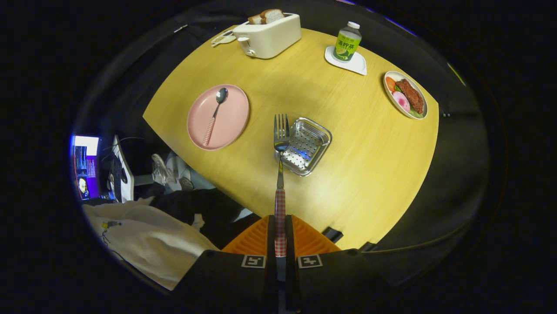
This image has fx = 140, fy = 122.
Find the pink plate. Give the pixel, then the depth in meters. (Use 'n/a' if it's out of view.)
(230,126), 0.346 m
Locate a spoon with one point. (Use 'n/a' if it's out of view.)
(214,115)
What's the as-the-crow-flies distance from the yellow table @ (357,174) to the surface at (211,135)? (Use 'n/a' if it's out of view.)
approx 0.399 m
